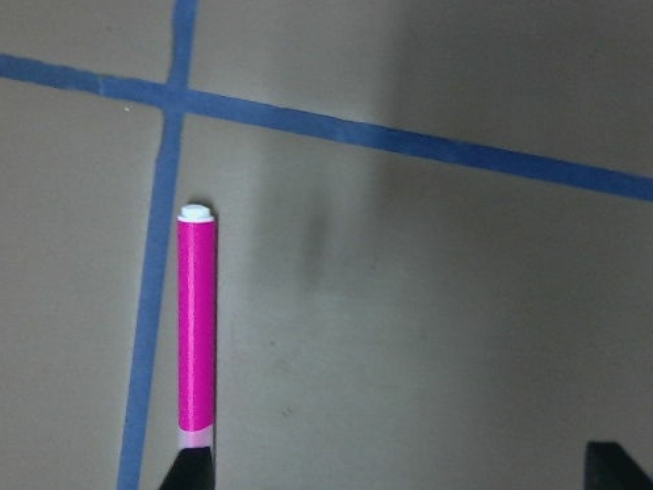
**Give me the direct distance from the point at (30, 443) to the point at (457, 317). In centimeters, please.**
My estimate is 20.1 centimeters.

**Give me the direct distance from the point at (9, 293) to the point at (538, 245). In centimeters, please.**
My estimate is 23.0 centimeters.

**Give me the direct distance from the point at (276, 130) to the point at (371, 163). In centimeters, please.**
My estimate is 4.2 centimeters.

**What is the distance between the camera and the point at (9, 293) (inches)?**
10.7 inches from the camera.

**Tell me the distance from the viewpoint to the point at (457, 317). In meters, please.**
That's 0.263 meters.

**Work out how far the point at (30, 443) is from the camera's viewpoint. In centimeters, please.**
The point at (30, 443) sits about 28.2 centimeters away.

